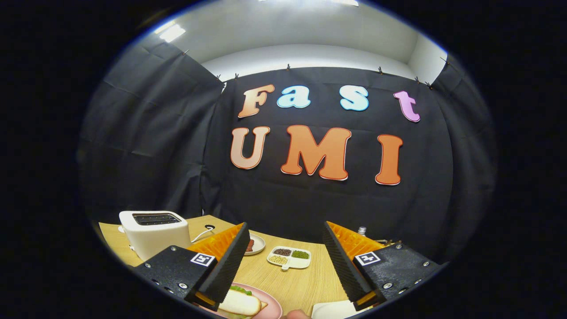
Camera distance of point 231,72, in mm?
1382 millimeters
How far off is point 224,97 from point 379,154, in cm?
137 centimeters
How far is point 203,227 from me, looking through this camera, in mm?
570 millimeters
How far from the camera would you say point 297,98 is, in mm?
907 millimeters
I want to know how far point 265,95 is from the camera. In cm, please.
101 centimeters
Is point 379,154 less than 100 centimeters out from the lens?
Yes
